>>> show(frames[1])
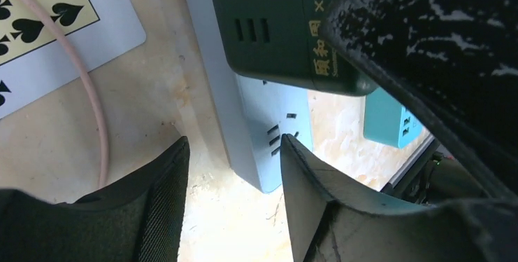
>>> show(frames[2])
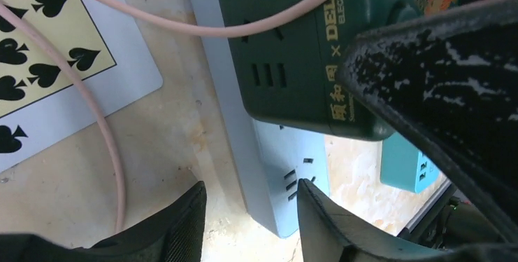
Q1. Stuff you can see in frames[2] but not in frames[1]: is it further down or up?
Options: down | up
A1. up

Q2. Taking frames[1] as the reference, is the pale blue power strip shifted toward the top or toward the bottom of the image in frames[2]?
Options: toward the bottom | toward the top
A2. toward the bottom

